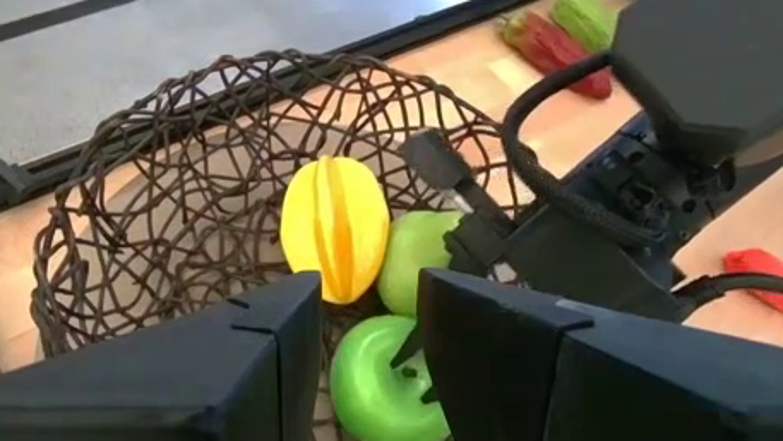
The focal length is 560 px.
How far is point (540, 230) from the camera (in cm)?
22.5
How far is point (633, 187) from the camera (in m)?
0.22
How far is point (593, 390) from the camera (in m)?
0.06
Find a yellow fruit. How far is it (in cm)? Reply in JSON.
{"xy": [336, 227], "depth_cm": 36.9}
